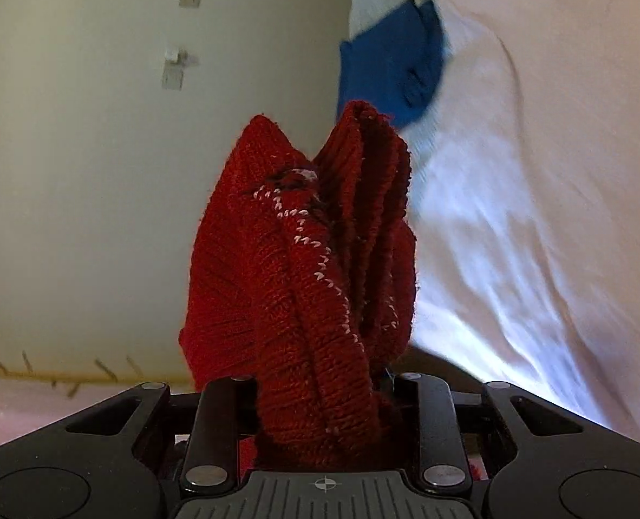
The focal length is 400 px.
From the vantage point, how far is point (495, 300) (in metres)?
0.445

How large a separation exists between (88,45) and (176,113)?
0.483 m

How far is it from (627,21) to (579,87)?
98 millimetres

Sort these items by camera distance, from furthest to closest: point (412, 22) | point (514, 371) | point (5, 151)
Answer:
1. point (5, 151)
2. point (412, 22)
3. point (514, 371)

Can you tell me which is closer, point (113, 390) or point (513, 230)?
point (513, 230)

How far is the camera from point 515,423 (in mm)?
69

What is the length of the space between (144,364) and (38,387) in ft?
1.562

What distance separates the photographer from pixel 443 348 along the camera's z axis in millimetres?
514

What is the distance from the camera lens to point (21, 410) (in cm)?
113.2

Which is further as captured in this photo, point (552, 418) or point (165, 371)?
point (165, 371)

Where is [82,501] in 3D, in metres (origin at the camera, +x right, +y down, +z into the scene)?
(-0.036, 0.036, 0.045)

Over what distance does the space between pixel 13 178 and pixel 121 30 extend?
71.2 centimetres

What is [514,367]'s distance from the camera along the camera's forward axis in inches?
15.78

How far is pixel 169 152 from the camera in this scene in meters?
1.445

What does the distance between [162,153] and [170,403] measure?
1528 millimetres

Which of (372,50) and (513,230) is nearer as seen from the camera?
(513,230)

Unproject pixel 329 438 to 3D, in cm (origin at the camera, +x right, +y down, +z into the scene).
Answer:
(0.2, 4.0, 8.4)

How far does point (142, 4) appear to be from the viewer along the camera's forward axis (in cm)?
127.8

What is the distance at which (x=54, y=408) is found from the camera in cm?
118.9

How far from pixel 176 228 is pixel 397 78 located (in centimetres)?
112.1

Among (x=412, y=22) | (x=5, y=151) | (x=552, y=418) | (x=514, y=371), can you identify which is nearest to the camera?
(x=552, y=418)

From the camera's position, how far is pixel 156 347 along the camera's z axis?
1514mm

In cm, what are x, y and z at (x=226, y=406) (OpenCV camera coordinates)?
(-2.0, 3.2, 8.2)
